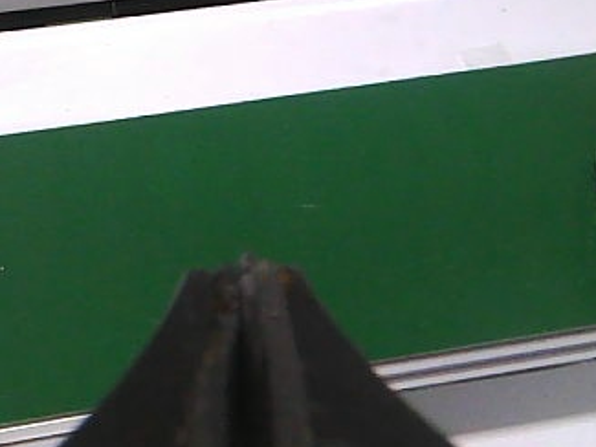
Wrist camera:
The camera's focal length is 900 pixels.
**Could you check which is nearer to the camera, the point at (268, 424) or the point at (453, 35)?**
The point at (268, 424).

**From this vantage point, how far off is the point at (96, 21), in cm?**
Approximately 57.6cm.

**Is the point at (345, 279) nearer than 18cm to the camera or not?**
No.

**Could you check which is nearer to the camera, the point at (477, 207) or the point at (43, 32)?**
The point at (477, 207).

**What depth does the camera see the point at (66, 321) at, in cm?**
Approximately 35.3cm.

